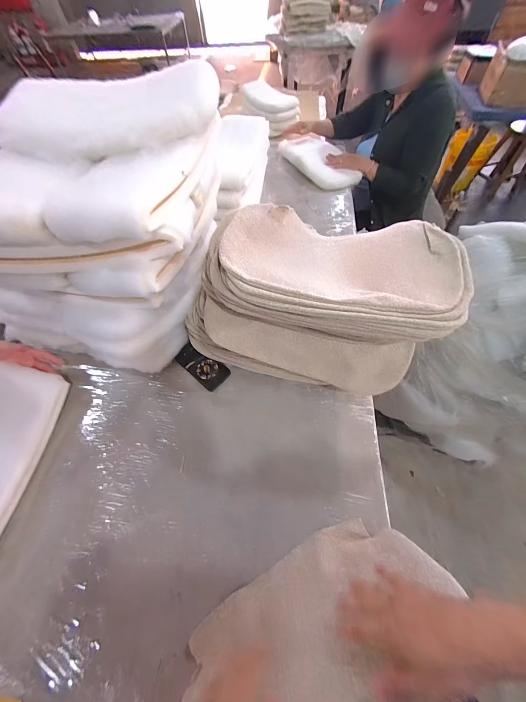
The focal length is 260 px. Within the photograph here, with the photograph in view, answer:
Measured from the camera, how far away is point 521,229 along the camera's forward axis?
888 millimetres

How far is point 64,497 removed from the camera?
61.3cm

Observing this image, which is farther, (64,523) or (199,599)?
(64,523)

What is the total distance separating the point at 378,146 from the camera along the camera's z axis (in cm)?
116.1

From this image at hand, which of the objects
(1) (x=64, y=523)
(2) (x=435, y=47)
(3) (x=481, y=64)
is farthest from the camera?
(3) (x=481, y=64)

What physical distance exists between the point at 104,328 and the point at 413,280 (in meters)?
0.65

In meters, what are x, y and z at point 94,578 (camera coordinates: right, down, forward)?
(-0.336, 0.453, 0.522)

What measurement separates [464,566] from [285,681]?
117.4cm

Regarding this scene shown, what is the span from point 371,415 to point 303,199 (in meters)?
0.93

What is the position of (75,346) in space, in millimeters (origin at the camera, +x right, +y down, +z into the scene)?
(-520, -13, 726)

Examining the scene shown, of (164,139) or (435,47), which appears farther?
(435,47)

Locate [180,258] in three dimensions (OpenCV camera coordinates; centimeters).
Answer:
(-17.7, -19.9, 56.2)

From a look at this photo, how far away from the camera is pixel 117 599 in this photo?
0.50 metres

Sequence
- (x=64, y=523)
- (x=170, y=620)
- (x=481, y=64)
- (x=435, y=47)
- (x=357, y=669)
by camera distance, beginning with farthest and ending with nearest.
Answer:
1. (x=481, y=64)
2. (x=435, y=47)
3. (x=64, y=523)
4. (x=170, y=620)
5. (x=357, y=669)

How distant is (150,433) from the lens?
0.64 m

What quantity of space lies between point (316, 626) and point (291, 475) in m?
0.24

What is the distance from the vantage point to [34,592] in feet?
1.66

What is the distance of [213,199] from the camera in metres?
0.69

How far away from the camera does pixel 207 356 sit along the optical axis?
0.74 m

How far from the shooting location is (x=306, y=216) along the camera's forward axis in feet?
3.49

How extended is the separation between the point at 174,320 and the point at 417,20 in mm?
1367

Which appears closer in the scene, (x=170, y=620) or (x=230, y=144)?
(x=170, y=620)

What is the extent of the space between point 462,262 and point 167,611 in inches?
33.53
